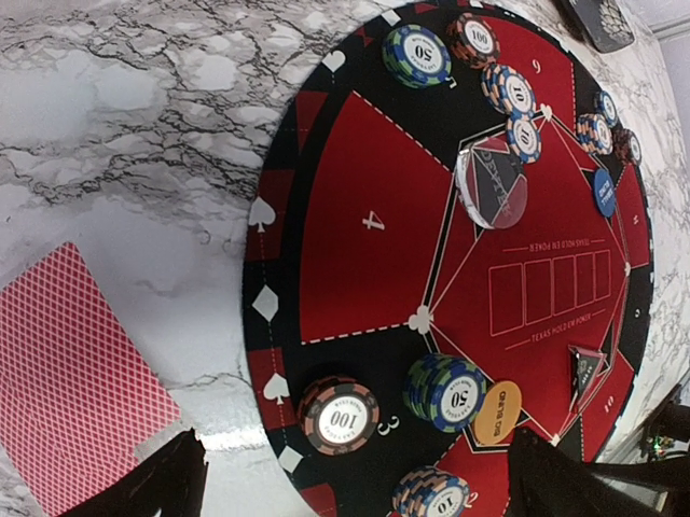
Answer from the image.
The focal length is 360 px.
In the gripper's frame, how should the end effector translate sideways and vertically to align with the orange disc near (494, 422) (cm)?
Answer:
9.9 centimetres right / 10.8 centimetres down
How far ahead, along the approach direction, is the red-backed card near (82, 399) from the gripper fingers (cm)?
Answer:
2.1 centimetres
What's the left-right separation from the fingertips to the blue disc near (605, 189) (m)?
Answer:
0.246 metres right
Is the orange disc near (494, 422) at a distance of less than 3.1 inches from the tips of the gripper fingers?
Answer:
no
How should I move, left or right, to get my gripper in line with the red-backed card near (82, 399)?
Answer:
left
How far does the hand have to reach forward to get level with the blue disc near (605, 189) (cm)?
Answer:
23.5 centimetres
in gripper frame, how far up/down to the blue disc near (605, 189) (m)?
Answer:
0.034 metres up
